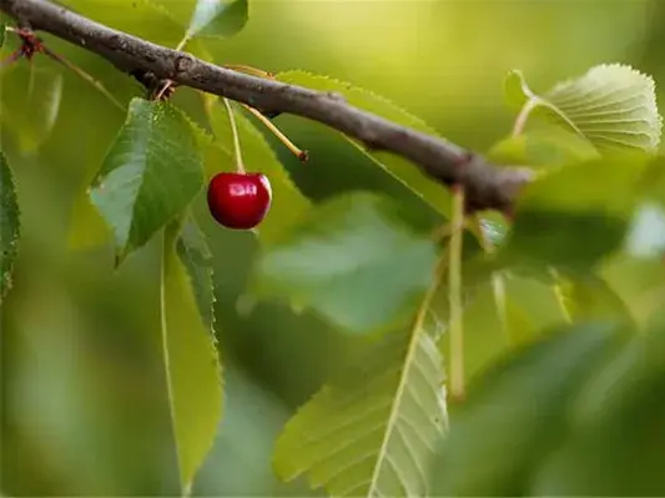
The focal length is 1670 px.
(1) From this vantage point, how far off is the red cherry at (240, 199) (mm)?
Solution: 505 mm
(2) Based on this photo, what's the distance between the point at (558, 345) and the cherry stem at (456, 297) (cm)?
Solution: 3.2 cm
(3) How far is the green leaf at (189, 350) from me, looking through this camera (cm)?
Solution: 54.0 cm
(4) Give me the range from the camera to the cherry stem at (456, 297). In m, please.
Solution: 0.434 m
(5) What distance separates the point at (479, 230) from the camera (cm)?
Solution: 44.1 cm
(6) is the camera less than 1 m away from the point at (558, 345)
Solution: yes
